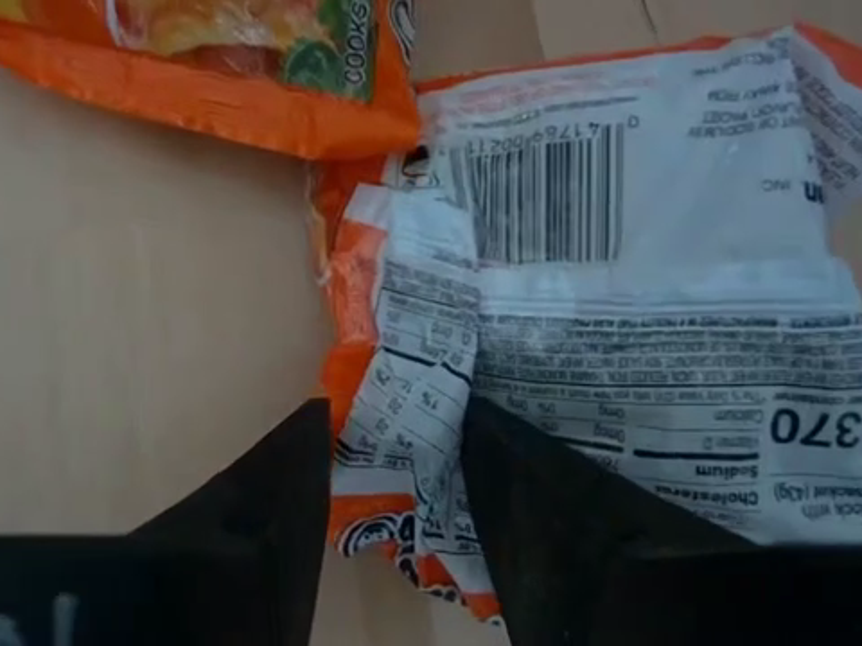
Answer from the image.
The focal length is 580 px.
Input: from the fingertips, is the raised crumpled strip at [395, 404] under 2.9 centimeters away
Output: Yes
